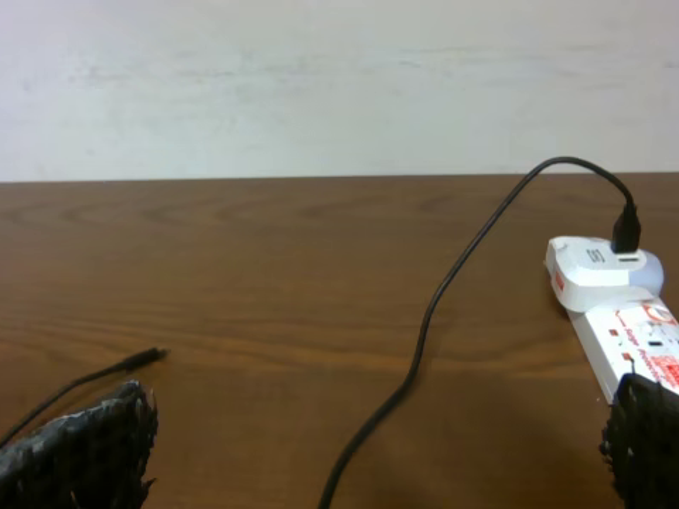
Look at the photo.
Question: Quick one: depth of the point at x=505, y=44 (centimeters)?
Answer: About 51.6 centimetres

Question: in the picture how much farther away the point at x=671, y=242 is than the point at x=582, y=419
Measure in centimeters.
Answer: About 14.7 centimetres

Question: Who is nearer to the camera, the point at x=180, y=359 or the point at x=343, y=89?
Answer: The point at x=180, y=359

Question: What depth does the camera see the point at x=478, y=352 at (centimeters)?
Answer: About 32.5 centimetres

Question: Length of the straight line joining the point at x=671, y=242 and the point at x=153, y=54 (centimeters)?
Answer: About 61.8 centimetres

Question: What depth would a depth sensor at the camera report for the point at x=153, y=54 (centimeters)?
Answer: About 58.0 centimetres

